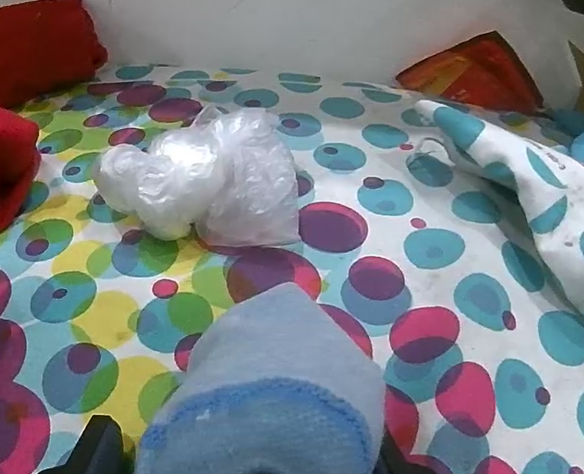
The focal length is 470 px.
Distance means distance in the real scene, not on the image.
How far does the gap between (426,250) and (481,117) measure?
136 mm

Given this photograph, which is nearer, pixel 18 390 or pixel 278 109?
pixel 18 390

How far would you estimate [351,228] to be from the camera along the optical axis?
0.18 meters

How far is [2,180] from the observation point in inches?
6.68

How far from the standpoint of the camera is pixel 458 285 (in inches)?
6.60

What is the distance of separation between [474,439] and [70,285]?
145 millimetres

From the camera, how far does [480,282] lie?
0.557 feet

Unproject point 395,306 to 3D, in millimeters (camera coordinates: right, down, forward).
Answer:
(36, 23, 158)

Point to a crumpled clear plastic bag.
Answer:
(203,182)

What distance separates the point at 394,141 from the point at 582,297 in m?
0.12

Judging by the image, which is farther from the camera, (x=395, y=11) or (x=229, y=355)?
(x=395, y=11)

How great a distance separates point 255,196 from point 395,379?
0.07 metres

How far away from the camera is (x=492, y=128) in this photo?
0.588 ft

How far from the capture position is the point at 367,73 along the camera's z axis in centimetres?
28.6

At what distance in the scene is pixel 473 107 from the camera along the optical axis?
276 mm

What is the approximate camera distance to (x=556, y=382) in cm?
13.9

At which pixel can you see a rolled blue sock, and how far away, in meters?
(264, 461), 0.066 meters

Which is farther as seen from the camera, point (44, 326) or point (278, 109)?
point (278, 109)

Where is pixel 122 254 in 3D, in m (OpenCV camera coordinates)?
(-0.063, 0.006, 0.167)
